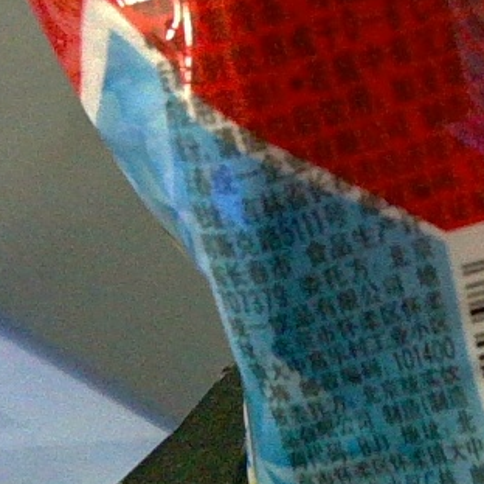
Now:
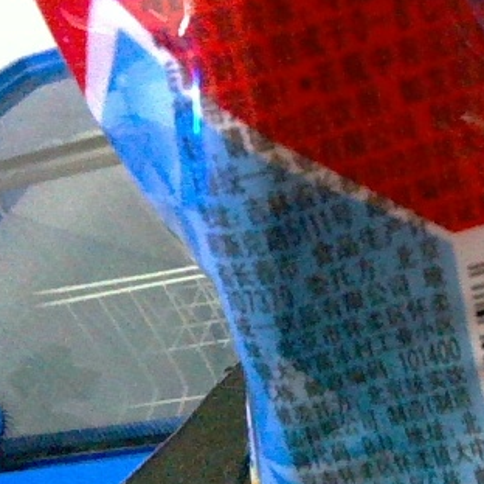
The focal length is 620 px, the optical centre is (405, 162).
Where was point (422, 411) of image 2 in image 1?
moved
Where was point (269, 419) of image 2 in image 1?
moved
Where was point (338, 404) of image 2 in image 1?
moved
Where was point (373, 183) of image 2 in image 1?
moved
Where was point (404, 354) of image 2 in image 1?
moved
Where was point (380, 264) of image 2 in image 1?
moved
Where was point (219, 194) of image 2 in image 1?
moved
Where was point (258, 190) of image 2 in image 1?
moved
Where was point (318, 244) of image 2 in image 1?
moved
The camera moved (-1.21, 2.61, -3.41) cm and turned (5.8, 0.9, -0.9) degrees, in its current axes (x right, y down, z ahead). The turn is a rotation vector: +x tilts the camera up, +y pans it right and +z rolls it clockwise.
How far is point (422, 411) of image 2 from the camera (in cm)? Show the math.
Match in image 1: it moved, so can't triangulate
Depth ≈ 6.2 cm
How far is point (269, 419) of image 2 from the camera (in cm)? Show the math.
Match in image 1: it moved, so can't triangulate
Depth ≈ 6.3 cm
